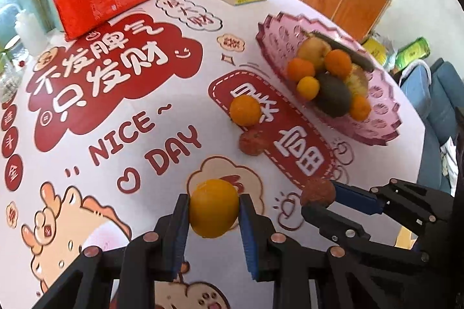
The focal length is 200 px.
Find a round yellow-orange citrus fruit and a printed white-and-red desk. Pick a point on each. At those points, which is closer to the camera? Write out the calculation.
Round yellow-orange citrus fruit: pixel (214, 207), depth ≈ 10.4 cm
Printed white-and-red desk: pixel (148, 99), depth ≈ 25.4 cm
Compare the depths: 10.4 < 25.4
Closer to the camera: round yellow-orange citrus fruit
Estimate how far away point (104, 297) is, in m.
0.053
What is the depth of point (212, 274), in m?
0.177
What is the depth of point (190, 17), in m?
0.348
